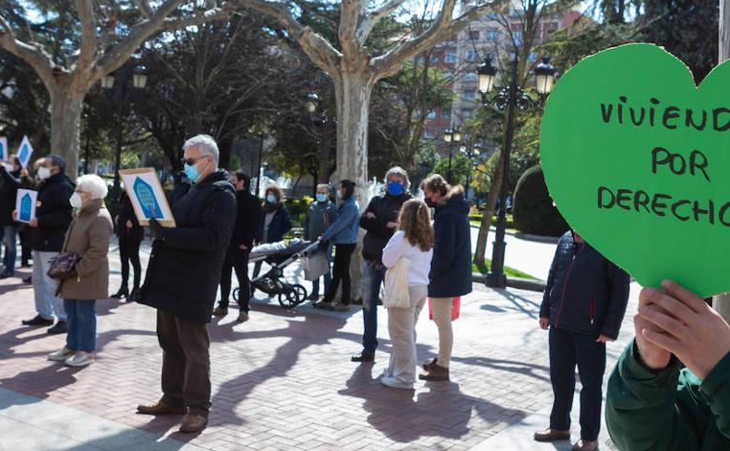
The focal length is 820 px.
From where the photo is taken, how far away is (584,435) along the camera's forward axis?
18.3ft

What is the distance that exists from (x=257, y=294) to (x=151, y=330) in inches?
168

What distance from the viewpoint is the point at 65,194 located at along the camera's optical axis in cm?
952

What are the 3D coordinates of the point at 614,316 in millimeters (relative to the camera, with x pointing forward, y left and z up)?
(5636, -1753, -636)

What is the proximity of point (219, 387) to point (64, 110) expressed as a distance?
13697 millimetres

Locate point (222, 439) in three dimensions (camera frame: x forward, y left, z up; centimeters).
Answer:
(560, 98, -147)

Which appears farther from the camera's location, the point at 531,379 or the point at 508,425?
the point at 531,379

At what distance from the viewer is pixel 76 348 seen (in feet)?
25.2

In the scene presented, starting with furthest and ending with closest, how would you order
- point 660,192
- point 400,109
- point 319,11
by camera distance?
1. point 400,109
2. point 319,11
3. point 660,192

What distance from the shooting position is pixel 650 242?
1350 mm

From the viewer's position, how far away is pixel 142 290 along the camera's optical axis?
589 centimetres

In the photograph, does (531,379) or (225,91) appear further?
(225,91)

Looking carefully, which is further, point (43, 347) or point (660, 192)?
point (43, 347)

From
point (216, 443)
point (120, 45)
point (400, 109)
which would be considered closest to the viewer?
point (216, 443)

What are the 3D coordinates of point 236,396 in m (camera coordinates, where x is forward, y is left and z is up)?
(6.82, 1.08, -1.44)

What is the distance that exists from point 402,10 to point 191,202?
18195 millimetres

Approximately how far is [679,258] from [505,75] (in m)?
33.4

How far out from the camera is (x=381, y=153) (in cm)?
4141

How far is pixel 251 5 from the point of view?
46.7ft

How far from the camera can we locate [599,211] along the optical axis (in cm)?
140

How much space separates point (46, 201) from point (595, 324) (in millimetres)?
6468

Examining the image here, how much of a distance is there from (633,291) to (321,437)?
46.1 feet

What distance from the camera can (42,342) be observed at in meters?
8.69
